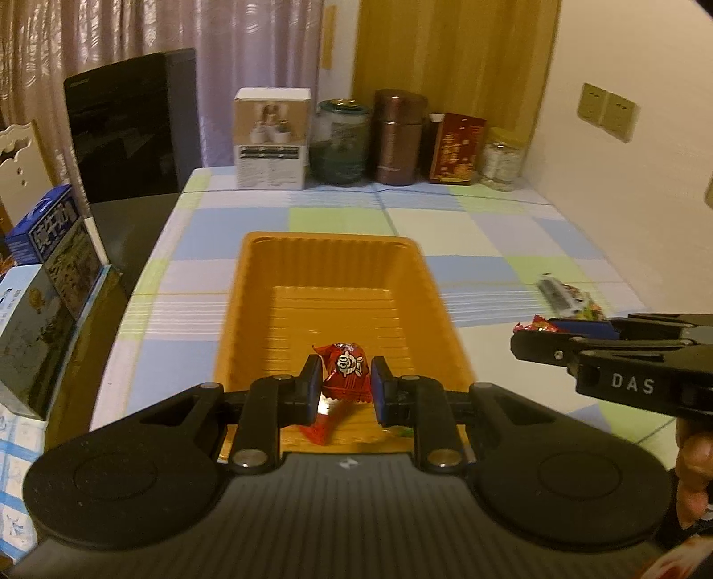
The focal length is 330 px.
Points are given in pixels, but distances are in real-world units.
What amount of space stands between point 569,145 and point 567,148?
11 millimetres

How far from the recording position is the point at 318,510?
4.7 cm

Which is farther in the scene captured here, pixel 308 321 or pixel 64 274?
pixel 64 274

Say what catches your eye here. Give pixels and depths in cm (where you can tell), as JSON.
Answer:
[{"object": "red wrapped candy", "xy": [345, 367], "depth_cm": 14.9}, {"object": "brown canister", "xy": [398, 135], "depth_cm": 61.9}, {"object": "green jar", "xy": [340, 142], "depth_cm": 60.3}, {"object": "white box", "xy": [272, 138], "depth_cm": 54.8}, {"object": "clear jar", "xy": [503, 161]}, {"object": "orange plastic tray", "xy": [329, 254], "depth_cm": 40.6}]

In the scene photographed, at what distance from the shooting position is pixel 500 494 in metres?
0.047

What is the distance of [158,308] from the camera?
1.199 ft

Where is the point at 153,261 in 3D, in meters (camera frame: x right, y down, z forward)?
(-0.282, -0.030, 0.428)

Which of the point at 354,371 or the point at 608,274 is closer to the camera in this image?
the point at 354,371

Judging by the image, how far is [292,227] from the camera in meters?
0.528

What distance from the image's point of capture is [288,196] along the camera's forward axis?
603 mm

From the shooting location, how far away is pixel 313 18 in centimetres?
108.1

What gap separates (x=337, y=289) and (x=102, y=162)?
2.443 feet

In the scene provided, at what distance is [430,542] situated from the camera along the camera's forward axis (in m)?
0.039

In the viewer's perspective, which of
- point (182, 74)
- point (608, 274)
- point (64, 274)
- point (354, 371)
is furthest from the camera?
point (182, 74)

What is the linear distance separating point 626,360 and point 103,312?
1.038 meters

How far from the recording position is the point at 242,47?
1.143 metres

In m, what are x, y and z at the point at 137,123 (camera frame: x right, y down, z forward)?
(-0.508, -0.384, 0.621)

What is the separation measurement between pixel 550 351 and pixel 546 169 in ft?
2.537
